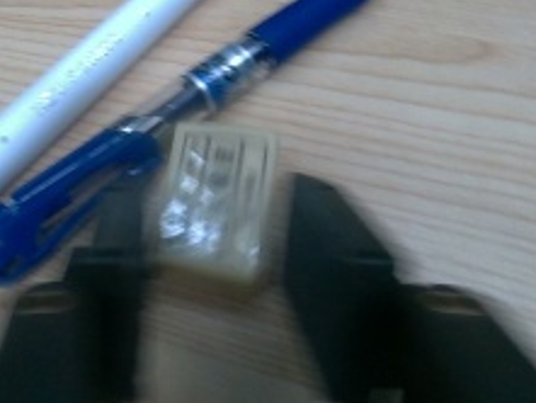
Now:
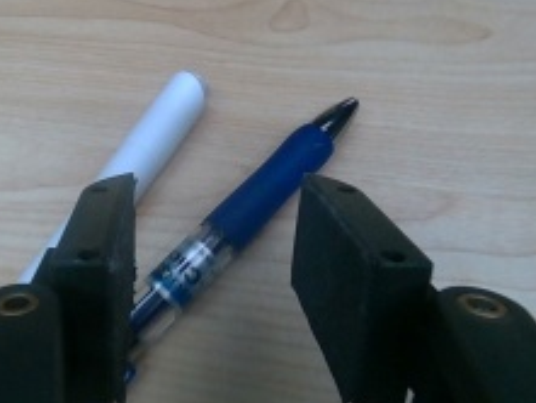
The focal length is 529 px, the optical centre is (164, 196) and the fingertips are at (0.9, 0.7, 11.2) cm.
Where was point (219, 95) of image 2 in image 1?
out of view
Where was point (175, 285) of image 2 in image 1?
[212, 78]
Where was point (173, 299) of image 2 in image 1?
[208, 92]
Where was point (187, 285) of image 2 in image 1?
[224, 81]
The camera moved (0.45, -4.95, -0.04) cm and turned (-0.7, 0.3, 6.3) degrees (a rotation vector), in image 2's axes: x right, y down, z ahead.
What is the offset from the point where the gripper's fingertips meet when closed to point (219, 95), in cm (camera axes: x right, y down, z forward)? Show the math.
Same point in image 1: out of view, so can't triangulate
Estimated depth ≈ 15.6 cm
Right of the camera = (x - centre x) × depth / focal length = (219 - 164) × 15.6 / 529 = 1.6 cm
Down from the camera = (y - centre y) × depth / focal length = (95 - 196) × 15.6 / 529 = -3.0 cm
Offset = (right, down, depth) - fingertips = (1.6, -3.0, 15.6) - (0.9, 0.7, 11.2) = (0.7, -3.7, 4.4) cm
Is that point where the fingertips would close? no
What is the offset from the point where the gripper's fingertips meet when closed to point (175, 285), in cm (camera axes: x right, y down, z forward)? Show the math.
Same point in image 1: (212, 78)
Lens distortion: small
Without the rotation = (212, 78) rotated by (0.7, -0.3, -6.3) degrees = (196, 67)
Parallax in y = 67 - 285 = -218 px
Pixels from centre = 67 - 196 = -129 px
Depth = (focal length × move down - pixels from centre × move ahead) / parallax = (529 × (-4.95) - (-129) × (-0.04)) / (-218) = (-2618.55 - 5.16) / (-218) = -2623.71 / (-218) = 12.0 cm
Right of the camera = (x - centre x) × depth / focal length = (175 - 164) × 12.0 / 529 = 0.2 cm
Down from the camera = (y - centre y) × depth / focal length = (285 - 196) × 12.0 / 529 = 2.0 cm
Offset = (right, down, depth) - fingertips = (0.2, 2.0, 12.0) - (0.9, 0.7, 11.2) = (-0.7, 1.3, 0.8) cm
Is that point where the fingertips would close? maybe
